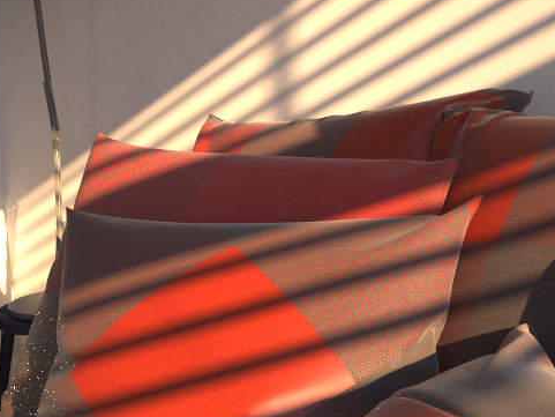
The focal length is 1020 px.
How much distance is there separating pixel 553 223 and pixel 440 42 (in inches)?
26.4

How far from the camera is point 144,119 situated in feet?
8.82

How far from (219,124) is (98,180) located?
1.43 ft

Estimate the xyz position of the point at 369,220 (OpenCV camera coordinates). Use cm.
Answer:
(12, 2, 139)

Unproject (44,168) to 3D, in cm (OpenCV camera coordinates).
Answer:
(-74, -13, 318)

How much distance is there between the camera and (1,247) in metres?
3.46

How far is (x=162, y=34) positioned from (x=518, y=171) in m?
1.38

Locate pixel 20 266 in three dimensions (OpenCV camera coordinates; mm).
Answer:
(-875, 196, 3426)

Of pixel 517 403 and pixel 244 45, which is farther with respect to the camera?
pixel 244 45

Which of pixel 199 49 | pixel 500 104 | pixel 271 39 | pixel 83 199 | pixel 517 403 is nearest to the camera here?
pixel 517 403

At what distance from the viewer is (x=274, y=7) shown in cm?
222

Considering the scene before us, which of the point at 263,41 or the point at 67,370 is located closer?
the point at 67,370

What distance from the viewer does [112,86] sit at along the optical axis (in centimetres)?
279

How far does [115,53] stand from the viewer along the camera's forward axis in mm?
2753

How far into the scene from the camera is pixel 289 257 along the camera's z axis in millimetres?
1332

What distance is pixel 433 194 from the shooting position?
1.45 meters

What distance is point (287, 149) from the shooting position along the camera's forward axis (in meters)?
1.80

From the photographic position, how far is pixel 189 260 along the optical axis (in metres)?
1.37

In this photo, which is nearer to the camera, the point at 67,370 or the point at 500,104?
the point at 67,370

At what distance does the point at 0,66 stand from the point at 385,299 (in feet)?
7.85

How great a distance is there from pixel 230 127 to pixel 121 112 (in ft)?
2.62

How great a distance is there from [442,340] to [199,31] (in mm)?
1317

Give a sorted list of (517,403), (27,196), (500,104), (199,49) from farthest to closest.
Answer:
(27,196) > (199,49) > (500,104) > (517,403)
